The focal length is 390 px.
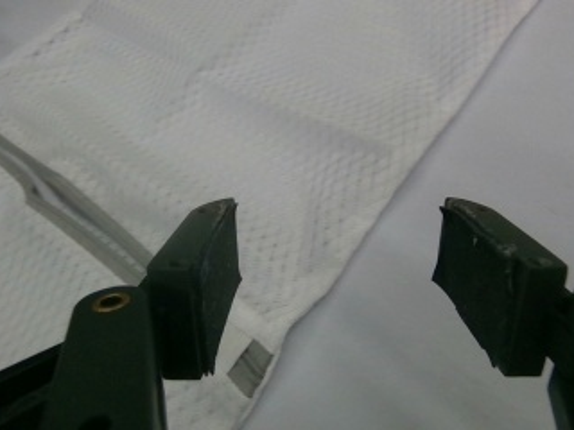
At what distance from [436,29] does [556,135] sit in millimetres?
97

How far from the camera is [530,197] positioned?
161 millimetres

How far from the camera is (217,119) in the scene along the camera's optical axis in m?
0.223

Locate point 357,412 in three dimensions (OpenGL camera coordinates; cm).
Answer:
(2.5, -7.0, -13.5)

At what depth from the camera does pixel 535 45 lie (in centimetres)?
20.3

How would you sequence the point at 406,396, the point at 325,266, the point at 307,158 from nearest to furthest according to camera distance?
1. the point at 406,396
2. the point at 325,266
3. the point at 307,158

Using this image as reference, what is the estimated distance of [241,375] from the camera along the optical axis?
0.149 meters

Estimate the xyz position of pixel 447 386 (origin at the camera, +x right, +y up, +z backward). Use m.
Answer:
(0.057, -0.060, -0.133)

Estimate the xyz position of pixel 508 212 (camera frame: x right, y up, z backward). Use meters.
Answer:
(0.095, 0.001, -0.160)

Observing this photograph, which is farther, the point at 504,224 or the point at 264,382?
the point at 264,382

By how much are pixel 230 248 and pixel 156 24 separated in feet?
0.795

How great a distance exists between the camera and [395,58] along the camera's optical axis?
0.220m

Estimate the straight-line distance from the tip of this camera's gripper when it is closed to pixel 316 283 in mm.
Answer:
55

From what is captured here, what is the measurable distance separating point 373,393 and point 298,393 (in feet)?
0.090

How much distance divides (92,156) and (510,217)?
0.215 m

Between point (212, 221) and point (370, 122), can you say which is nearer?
point (212, 221)

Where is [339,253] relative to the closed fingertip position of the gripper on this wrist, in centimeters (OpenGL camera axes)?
(0.5, -1.0, -5.5)

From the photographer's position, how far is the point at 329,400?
13.9 cm

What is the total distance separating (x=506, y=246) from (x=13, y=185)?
249 mm

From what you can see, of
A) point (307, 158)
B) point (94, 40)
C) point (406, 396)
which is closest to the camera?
point (406, 396)

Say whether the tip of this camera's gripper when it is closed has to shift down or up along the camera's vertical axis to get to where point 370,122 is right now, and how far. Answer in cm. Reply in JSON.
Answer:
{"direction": "up", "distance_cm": 5.4}

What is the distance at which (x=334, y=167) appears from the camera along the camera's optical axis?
0.623ft

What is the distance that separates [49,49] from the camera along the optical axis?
11.48 inches

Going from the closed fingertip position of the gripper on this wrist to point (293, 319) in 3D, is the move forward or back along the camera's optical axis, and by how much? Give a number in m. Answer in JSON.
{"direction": "forward", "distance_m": 0.044}

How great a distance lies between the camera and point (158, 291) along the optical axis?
0.237 ft

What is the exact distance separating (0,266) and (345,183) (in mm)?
173

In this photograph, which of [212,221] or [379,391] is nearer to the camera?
[212,221]
